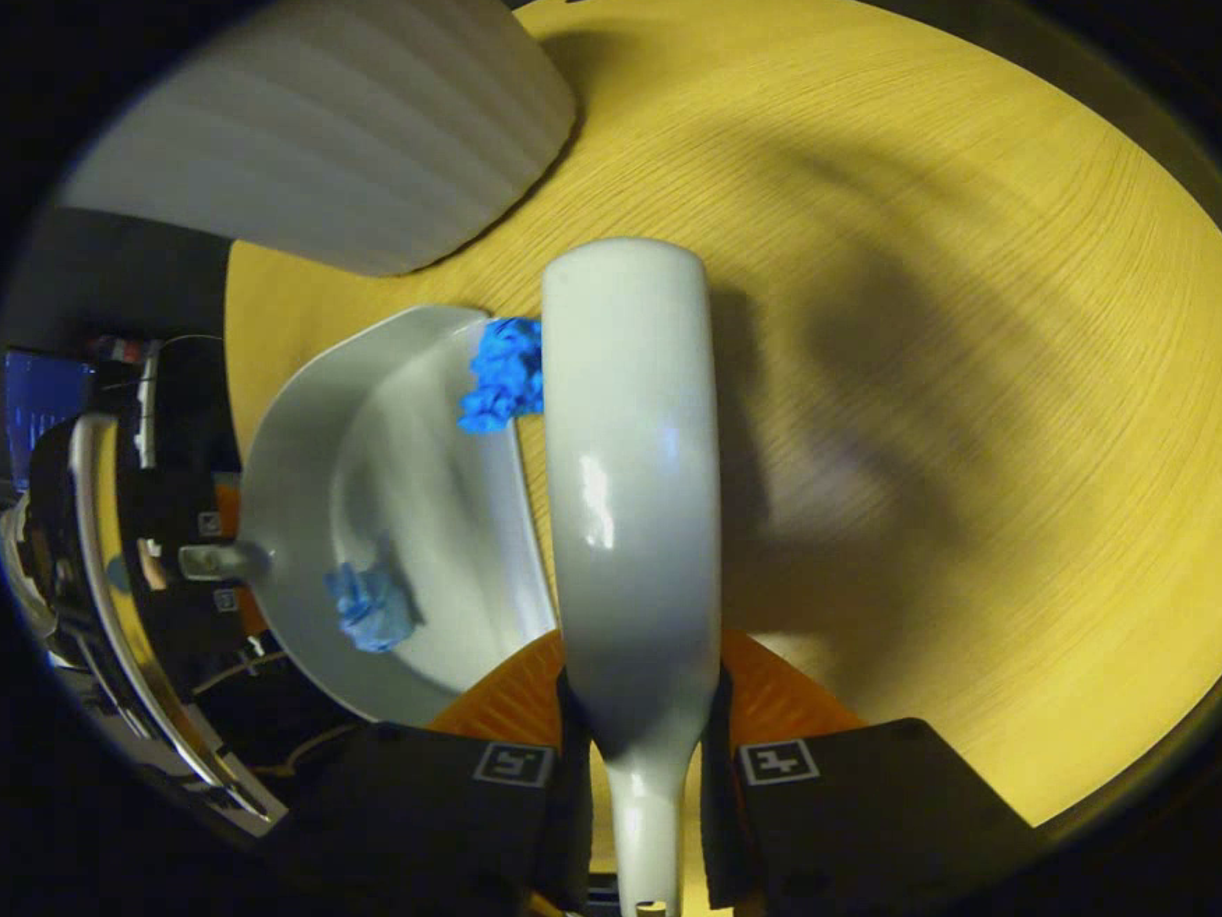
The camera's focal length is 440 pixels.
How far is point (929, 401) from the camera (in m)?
0.135
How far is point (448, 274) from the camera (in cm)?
20.6
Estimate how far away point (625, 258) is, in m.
0.087
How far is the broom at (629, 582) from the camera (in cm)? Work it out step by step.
Physical size ≈ 3.6 cm
Endpoints: (557, 586), (720, 579)
Apparent size = √((720 − 557)² + (586 − 579)²) = 163 px
Depth = focal length × physical size ÷ apparent size = 440 × 3.6 ÷ 163 = 9.7 cm
